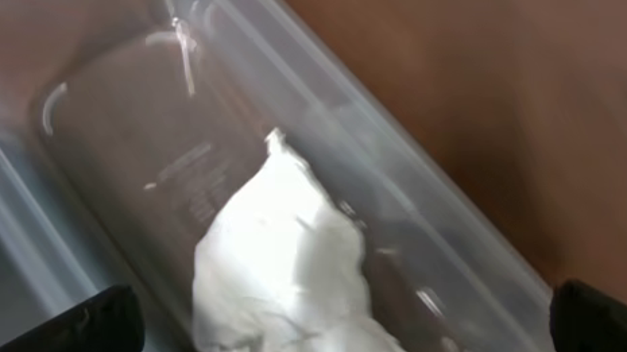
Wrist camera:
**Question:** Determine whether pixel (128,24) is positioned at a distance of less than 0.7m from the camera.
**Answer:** Yes.

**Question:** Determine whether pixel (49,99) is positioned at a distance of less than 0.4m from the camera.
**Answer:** Yes.

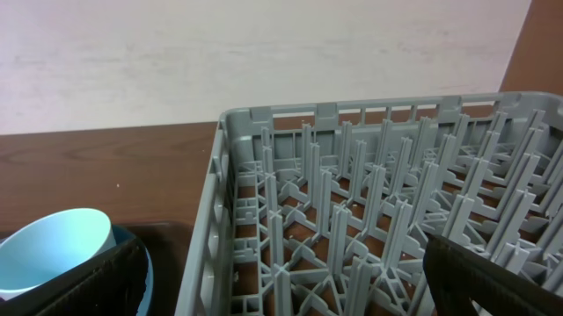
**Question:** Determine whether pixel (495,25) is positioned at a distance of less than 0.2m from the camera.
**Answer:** No.

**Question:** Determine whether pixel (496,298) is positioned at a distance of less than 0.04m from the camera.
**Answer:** No.

